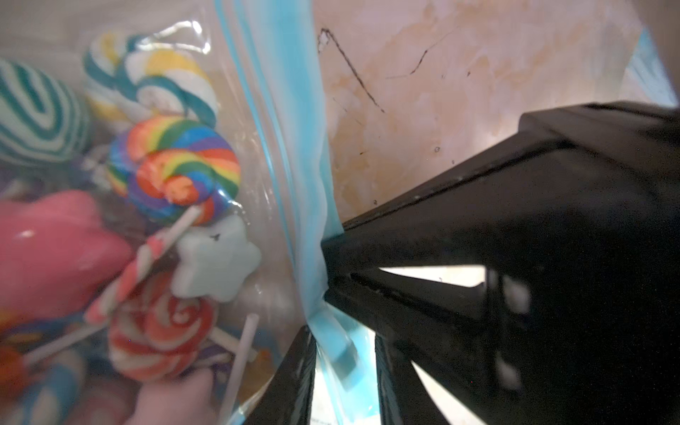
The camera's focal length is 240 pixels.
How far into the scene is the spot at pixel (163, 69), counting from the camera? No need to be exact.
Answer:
6 cm
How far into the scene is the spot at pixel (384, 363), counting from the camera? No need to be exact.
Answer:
8 cm
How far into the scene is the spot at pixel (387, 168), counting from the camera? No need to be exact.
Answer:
10 cm
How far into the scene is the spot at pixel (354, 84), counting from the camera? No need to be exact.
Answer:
9 cm
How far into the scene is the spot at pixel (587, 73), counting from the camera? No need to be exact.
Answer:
15 cm
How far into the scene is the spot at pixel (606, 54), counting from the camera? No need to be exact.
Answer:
16 cm
